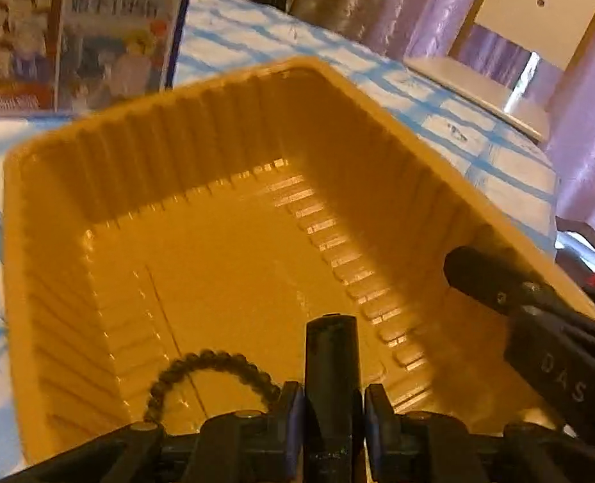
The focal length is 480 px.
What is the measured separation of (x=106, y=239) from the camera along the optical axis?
0.288m

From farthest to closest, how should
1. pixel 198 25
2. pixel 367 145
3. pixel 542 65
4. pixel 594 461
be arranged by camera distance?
pixel 542 65, pixel 198 25, pixel 367 145, pixel 594 461

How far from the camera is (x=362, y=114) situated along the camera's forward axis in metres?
0.269

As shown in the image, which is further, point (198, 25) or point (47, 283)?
point (198, 25)

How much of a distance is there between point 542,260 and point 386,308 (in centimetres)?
9.4

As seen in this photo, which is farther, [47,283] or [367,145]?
[367,145]

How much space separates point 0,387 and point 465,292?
228mm

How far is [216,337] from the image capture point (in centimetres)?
23.9

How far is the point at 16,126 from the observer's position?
363mm

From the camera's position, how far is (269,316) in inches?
9.84

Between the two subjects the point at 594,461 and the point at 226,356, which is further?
the point at 226,356

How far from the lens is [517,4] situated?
4.009 ft

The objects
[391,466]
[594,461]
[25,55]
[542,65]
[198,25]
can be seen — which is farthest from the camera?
[542,65]

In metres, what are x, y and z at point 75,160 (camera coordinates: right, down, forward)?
(-0.134, -0.050, 0.264)

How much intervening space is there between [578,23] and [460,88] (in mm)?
526

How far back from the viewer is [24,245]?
0.649ft

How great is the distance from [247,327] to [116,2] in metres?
0.291

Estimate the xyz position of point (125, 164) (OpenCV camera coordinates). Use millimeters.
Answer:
(-107, -49, 282)

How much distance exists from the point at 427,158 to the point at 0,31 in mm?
359

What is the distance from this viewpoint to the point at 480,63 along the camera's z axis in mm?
1454

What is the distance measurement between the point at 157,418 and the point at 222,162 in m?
0.173

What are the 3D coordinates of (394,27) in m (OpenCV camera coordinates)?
(0.322, -0.753, 1.525)

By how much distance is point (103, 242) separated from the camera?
285mm
